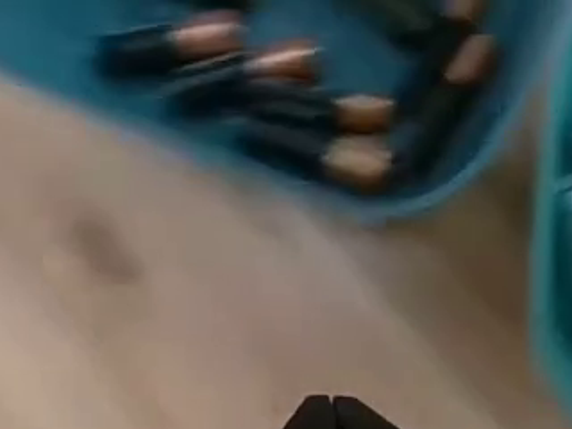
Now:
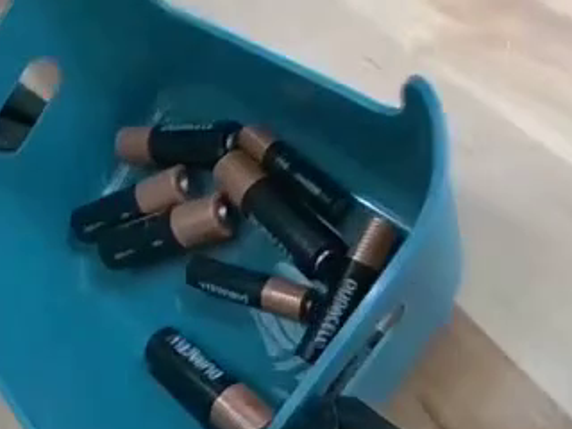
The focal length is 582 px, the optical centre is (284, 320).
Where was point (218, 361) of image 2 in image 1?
out of view
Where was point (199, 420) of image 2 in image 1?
out of view
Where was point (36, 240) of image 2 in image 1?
out of view
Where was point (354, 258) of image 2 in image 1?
out of view
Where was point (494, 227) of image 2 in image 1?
out of view
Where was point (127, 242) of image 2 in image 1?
out of view
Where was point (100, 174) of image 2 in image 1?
out of view
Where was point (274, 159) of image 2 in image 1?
out of view
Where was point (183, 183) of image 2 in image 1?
out of view
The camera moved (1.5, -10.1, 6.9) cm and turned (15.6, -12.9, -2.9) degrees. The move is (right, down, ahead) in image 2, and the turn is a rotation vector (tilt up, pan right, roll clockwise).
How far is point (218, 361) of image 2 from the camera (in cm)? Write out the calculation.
In image 1: out of view, so can't triangulate
Depth ≈ 16.8 cm
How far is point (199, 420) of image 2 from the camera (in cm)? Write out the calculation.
In image 1: out of view, so can't triangulate
Depth ≈ 15.7 cm
